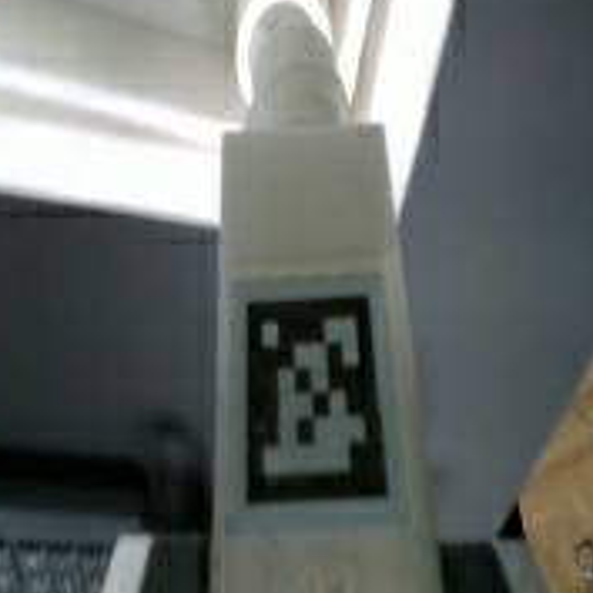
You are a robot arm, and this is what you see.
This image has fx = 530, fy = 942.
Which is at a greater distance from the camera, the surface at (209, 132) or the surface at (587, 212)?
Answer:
surface at (587, 212)
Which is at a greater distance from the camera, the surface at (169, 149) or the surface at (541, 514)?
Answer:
surface at (541, 514)
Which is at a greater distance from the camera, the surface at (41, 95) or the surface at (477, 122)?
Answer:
surface at (477, 122)
